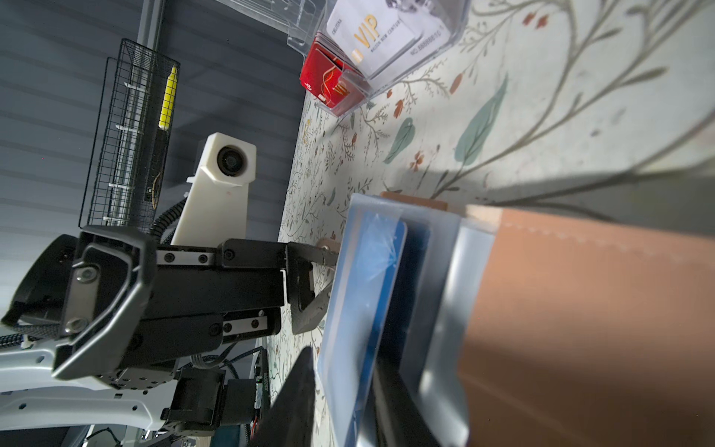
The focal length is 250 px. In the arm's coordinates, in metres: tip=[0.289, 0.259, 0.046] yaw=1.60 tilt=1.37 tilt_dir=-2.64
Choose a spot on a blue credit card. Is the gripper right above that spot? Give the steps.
Blue credit card: pixel (368, 289)
Where the gripper would land: (347, 361)
Error right in the image ~ 0.021 m
Error up in the image ~ 0.019 m
Image right, in the arm's axes = (cos(yaw), sin(yaw)) = (cos(1.60), sin(1.60)) = (-0.029, 1.000)
Image up, in the arm's axes = (-sin(yaw), cos(yaw)) = (-1.000, -0.029)
Move = error right * image right + error up * image up = 0.021 * (-0.029, 1.000) + 0.019 * (-1.000, -0.029) = (-0.020, 0.020) m
New position = tip + move = (0.289, 0.259) + (-0.020, 0.020) = (0.269, 0.279) m
Distance to move = sqrt((-0.020)**2 + 0.020**2) = 0.028 m
Lined up (within 0.02 m)? 0.028 >= 0.02, so no
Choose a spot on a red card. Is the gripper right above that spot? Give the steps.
Red card: pixel (325, 77)
Where the gripper would land: (347, 361)
Error right in the image ~ -0.024 m
Error up in the image ~ 0.221 m
Image right, in the arm's axes = (cos(yaw), sin(yaw)) = (cos(1.60), sin(1.60)) = (-0.029, 1.000)
Image up, in the arm's axes = (-sin(yaw), cos(yaw)) = (-1.000, -0.029)
Move = error right * image right + error up * image up = -0.024 * (-0.029, 1.000) + 0.221 * (-1.000, -0.029) = (-0.220, -0.030) m
New position = tip + move = (0.289, 0.259) + (-0.220, -0.030) = (0.069, 0.229) m
Distance to move = sqrt((-0.220)**2 + (-0.030)**2) = 0.222 m
Lined up (within 0.02 m)? 0.222 >= 0.02, so no
